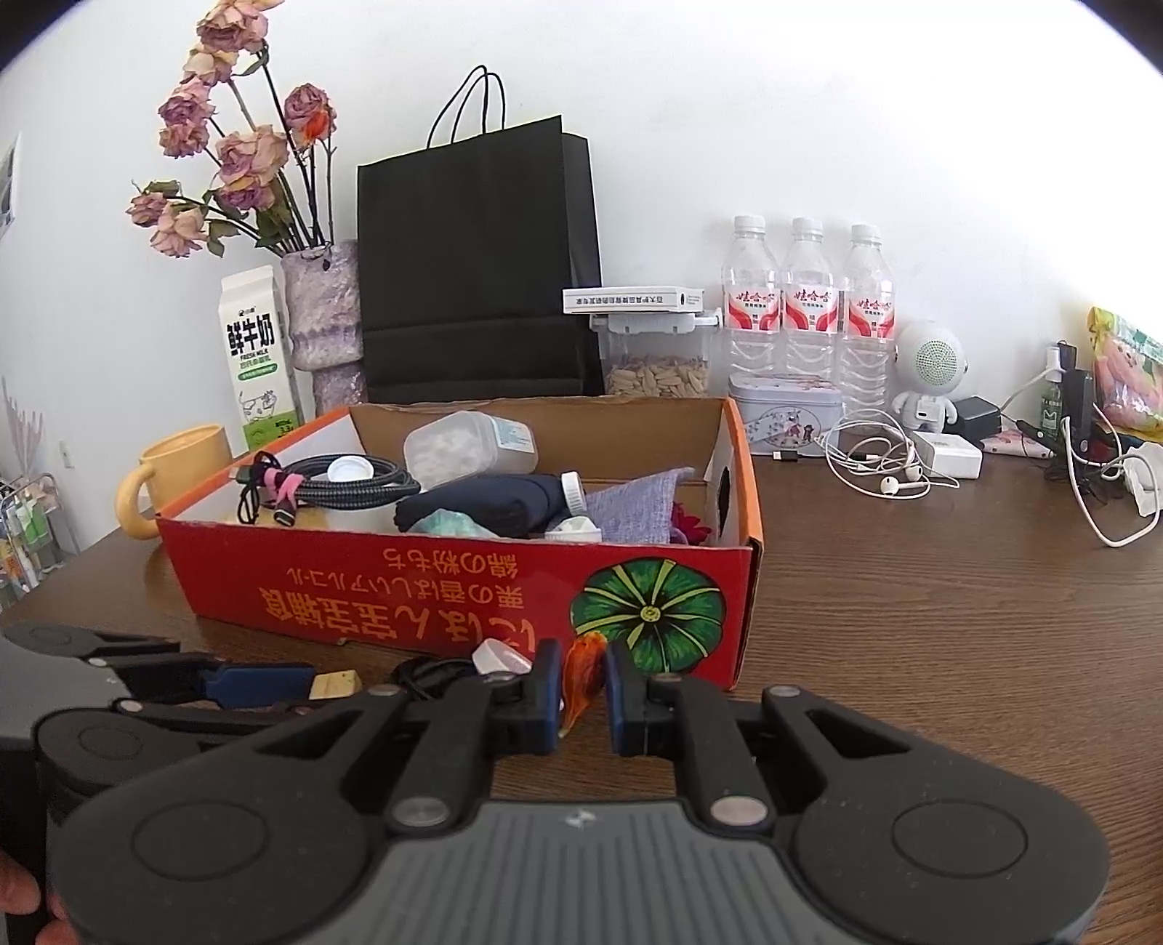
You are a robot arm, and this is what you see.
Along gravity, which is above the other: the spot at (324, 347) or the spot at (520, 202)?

the spot at (520, 202)

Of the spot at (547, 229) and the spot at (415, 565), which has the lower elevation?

the spot at (415, 565)

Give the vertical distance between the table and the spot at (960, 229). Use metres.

~0.246 m

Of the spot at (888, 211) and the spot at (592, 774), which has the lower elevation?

the spot at (592, 774)

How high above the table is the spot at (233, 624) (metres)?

~0.000 m

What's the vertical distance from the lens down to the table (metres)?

~0.165 m

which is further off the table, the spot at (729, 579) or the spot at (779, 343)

the spot at (779, 343)

